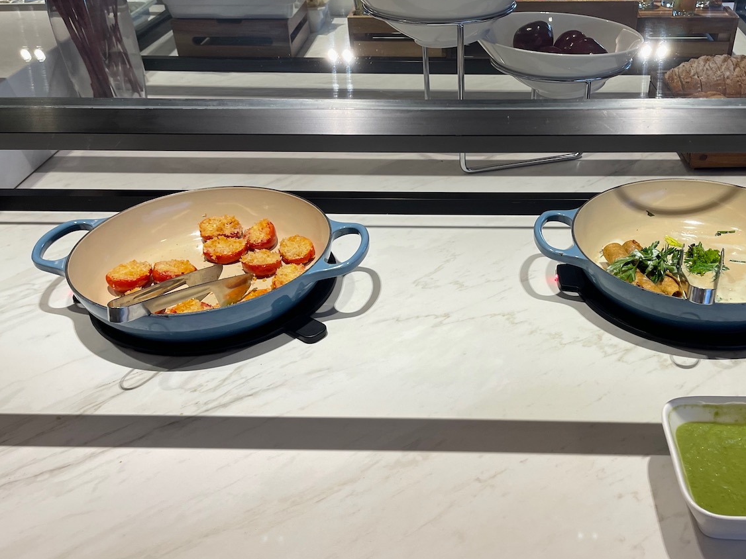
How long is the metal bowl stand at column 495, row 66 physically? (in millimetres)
357 mm
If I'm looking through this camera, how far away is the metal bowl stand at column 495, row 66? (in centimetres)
125 cm
